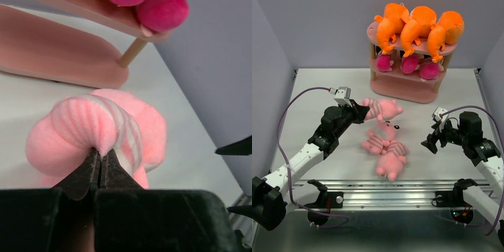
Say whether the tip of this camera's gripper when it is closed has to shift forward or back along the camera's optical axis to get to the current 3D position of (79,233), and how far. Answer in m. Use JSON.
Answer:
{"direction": "back", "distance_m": 0.090}

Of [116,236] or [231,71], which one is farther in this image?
[231,71]

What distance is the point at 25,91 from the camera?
1.315 feet

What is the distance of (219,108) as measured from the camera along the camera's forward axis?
2.446ft

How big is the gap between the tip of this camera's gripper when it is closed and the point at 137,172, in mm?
43

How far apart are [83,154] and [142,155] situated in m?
0.061

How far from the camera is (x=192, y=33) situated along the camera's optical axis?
76.4 cm

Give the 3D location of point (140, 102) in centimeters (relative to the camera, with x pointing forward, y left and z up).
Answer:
(20.7, -1.4, 2.3)

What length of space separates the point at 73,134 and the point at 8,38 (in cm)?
38.6

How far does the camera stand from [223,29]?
69.3cm

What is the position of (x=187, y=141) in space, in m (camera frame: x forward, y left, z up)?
(0.642, -0.186, -0.048)

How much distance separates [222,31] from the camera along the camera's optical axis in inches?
27.44

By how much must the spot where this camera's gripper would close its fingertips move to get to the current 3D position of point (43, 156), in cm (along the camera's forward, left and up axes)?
(-1.3, 3.9, -0.2)

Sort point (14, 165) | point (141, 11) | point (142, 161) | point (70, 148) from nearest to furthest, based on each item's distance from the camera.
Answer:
point (70, 148), point (142, 161), point (14, 165), point (141, 11)

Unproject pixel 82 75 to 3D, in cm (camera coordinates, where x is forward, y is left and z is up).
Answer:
(47.8, 10.2, 11.9)

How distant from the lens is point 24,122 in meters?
0.369

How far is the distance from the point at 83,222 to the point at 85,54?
1.688 ft

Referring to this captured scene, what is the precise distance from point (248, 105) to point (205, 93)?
5.72 inches

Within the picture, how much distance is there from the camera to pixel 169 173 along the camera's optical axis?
1.742ft

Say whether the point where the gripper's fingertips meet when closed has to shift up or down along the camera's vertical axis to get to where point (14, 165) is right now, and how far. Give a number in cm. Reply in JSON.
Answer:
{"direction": "down", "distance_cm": 4.7}

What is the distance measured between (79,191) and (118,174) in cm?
2.5

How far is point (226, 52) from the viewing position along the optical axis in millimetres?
700

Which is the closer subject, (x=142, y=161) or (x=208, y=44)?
(x=142, y=161)

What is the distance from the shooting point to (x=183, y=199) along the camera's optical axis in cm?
3.3

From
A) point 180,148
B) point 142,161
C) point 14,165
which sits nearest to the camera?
point 142,161

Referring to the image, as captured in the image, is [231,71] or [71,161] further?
[231,71]

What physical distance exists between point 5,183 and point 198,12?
78.7 cm
